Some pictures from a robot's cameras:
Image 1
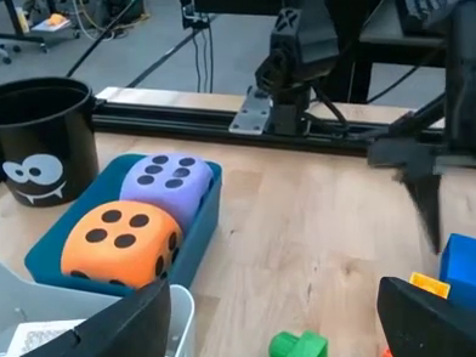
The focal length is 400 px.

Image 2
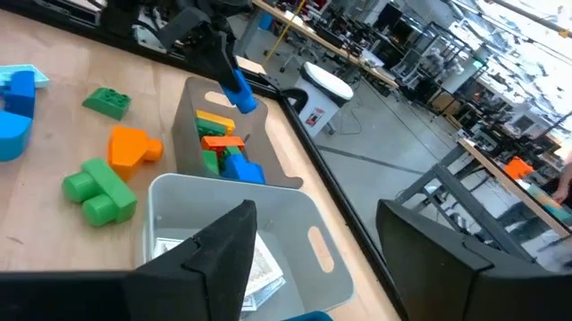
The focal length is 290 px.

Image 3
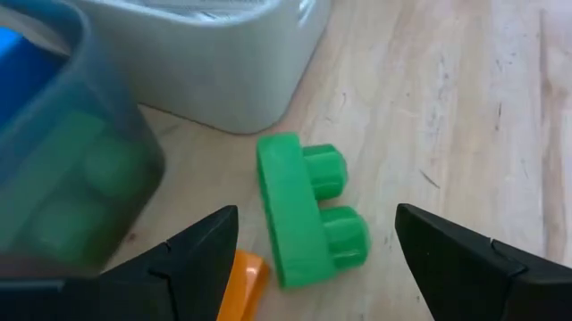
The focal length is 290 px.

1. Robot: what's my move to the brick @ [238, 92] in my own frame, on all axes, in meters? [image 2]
0.08 m to the left, 0.01 m up and 0.31 m forward in the hand's frame.
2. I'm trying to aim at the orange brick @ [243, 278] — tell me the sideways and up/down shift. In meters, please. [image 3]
0.03 m to the left and 0.03 m down should do it.
